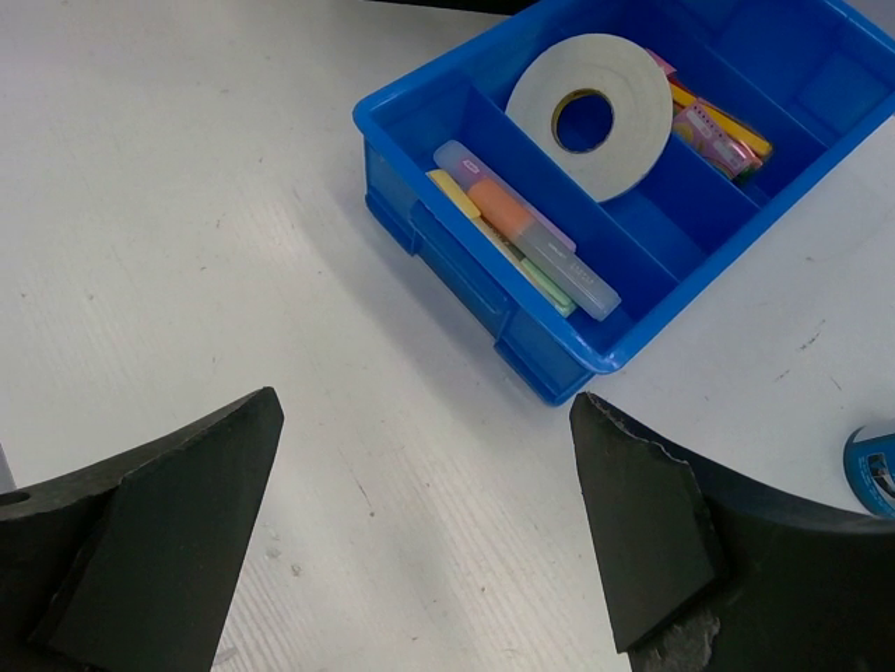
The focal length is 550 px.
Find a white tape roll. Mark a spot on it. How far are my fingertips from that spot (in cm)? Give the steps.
Where the fingertips would meet: pixel (424, 405), depth ≈ 14.9 cm
White tape roll: pixel (607, 66), depth ≈ 34.7 cm
Forward = object depth - fingertip depth = 34.7 - 14.9 = 19.8 cm
Right of the fingertips ≈ 10.8 cm
Down from the fingertips ≈ -19.4 cm
Distance = √(forward² + right² + down²) = √(19.8² + 10.8² + (-19.4)²) = 29.7 cm
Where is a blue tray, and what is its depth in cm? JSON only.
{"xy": [800, 69], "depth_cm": 41.3}
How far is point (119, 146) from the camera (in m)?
0.36
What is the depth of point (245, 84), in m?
0.40
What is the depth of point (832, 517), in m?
0.07
